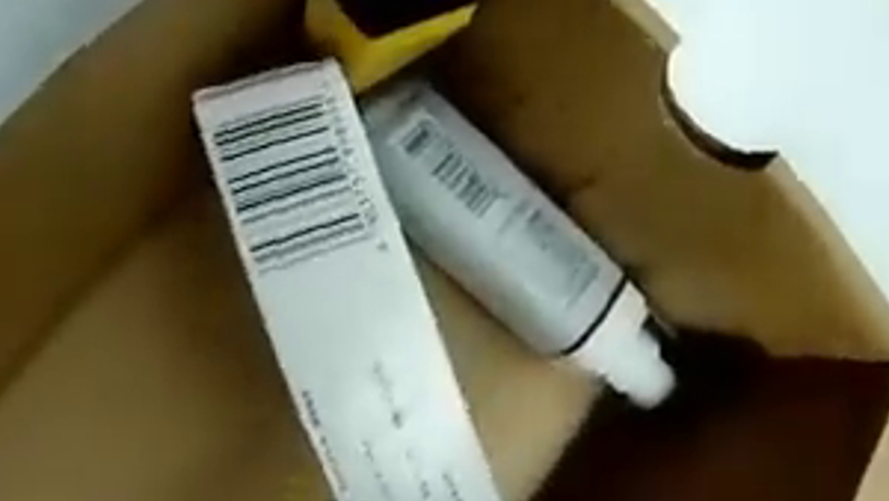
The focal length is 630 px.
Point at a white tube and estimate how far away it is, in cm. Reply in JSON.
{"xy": [472, 211], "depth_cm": 15.0}
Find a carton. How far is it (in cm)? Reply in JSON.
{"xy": [45, 398], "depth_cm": 14.2}
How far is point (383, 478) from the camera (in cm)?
10.0
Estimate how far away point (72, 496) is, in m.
0.139
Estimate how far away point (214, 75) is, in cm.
11.6
